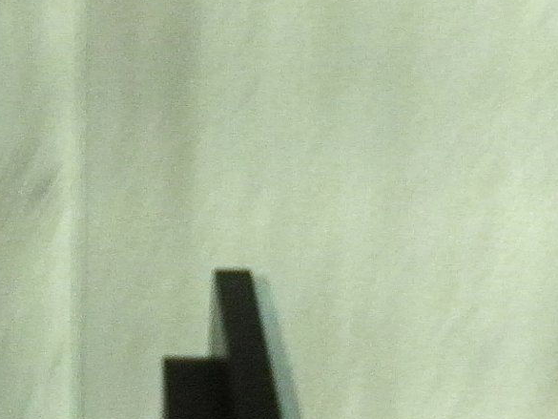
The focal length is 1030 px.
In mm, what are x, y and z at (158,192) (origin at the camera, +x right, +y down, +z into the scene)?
(-58, -8, 496)

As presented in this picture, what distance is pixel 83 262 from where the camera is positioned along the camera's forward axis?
0.51m

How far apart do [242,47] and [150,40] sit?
4.4 centimetres

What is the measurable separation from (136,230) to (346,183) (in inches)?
4.06

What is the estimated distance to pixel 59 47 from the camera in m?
0.49

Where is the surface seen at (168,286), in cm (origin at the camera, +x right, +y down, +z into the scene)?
(-5.5, 3.8, 50.1)

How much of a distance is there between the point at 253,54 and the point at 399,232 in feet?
0.34

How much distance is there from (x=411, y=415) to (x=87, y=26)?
0.788 feet

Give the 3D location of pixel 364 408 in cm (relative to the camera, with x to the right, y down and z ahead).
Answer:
(4.0, 9.5, 49.5)

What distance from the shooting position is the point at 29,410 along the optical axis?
1.705 feet

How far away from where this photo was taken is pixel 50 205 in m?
0.51

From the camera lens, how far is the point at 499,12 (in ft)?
1.53

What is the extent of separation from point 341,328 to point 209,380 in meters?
0.37

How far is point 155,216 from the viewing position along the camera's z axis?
1.632ft

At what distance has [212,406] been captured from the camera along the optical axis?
124mm

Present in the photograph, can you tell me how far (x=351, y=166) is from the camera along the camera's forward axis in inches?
18.97

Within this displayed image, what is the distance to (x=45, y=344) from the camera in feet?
1.69
